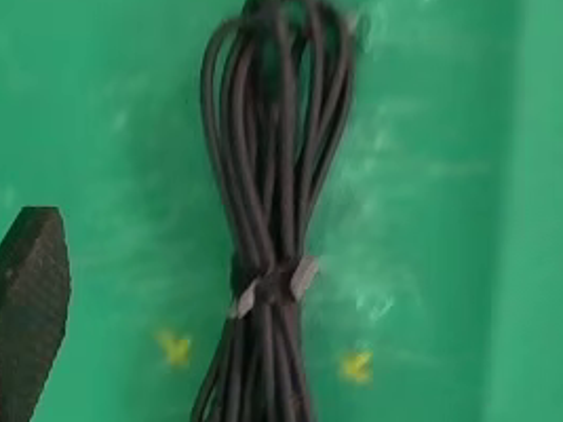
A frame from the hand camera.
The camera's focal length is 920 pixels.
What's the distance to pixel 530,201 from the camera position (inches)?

11.6 inches

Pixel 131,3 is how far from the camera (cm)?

29.9 centimetres

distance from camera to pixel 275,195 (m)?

0.300 metres

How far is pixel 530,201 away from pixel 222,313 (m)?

0.109 metres

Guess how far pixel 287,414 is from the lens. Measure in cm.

30.4 centimetres

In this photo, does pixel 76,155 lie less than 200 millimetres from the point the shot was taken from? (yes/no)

No

